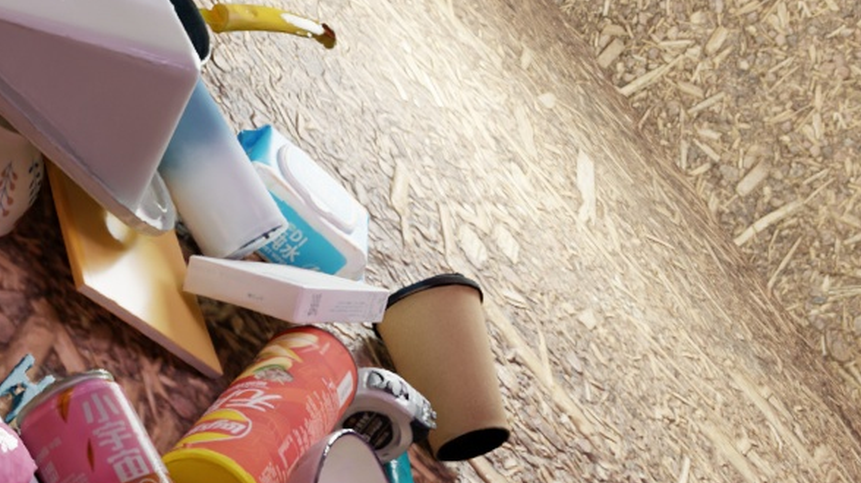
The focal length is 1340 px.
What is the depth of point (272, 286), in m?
0.91
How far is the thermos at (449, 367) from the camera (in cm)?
104.9
